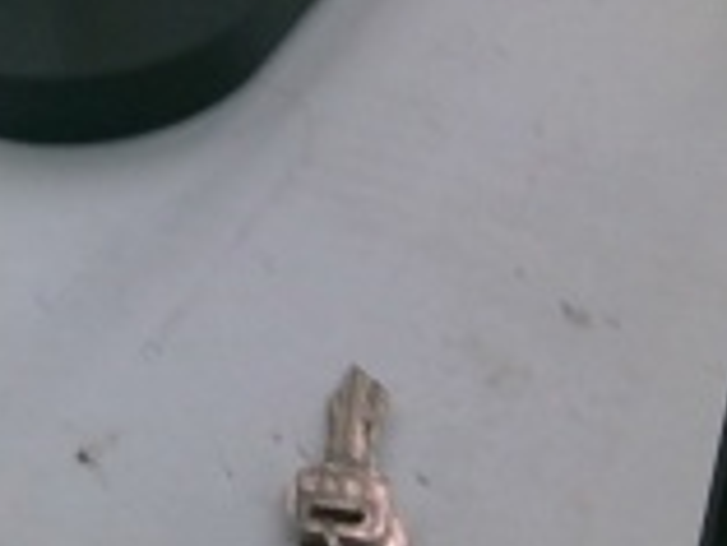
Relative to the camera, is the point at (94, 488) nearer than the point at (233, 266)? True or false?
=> true
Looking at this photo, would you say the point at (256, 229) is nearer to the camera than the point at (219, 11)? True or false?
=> true
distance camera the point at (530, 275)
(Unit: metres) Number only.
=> 0.320
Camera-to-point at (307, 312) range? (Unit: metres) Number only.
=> 0.304
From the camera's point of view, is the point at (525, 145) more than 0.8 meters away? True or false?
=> false
